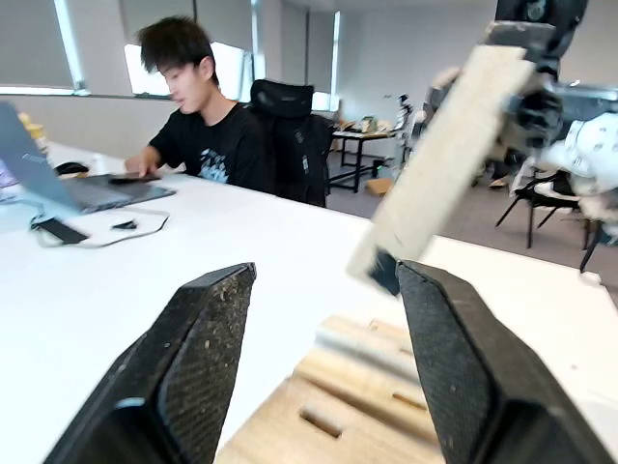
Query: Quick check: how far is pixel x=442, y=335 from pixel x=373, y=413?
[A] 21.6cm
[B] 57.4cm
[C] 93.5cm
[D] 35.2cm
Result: A
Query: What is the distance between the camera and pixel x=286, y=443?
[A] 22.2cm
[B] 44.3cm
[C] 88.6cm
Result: A
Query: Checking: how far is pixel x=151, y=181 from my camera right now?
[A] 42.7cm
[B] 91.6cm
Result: B
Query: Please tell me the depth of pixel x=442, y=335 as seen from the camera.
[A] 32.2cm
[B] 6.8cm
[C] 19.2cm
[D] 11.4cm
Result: B
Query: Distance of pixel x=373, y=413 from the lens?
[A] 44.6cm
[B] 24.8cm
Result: B
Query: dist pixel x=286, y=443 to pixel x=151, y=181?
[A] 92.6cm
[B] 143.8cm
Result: A
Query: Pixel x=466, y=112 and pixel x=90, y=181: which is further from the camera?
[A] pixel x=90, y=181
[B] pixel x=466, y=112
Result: A
